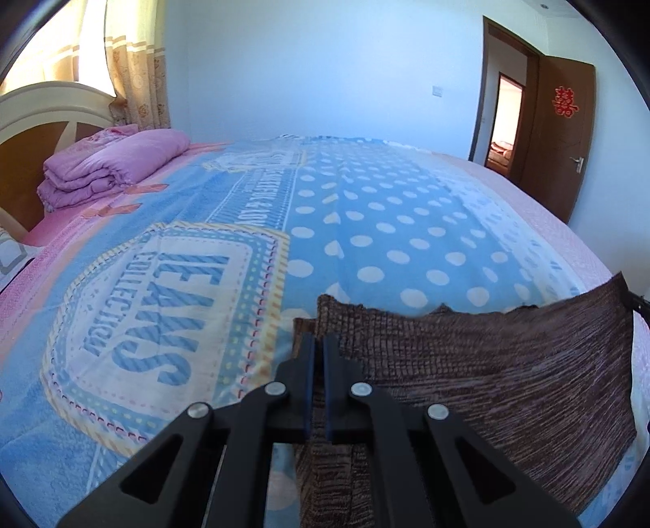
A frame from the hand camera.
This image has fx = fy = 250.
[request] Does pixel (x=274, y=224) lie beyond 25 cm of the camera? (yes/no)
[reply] Yes
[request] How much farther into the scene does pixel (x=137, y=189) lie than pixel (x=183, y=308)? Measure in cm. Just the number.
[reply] 27.5
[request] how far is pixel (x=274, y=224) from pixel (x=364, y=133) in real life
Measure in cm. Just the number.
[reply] 184.4
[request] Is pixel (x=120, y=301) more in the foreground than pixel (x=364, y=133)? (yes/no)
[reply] Yes
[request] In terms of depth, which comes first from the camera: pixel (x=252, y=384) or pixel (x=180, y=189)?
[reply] pixel (x=252, y=384)
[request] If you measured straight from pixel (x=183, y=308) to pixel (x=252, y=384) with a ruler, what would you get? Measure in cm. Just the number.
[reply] 11.4
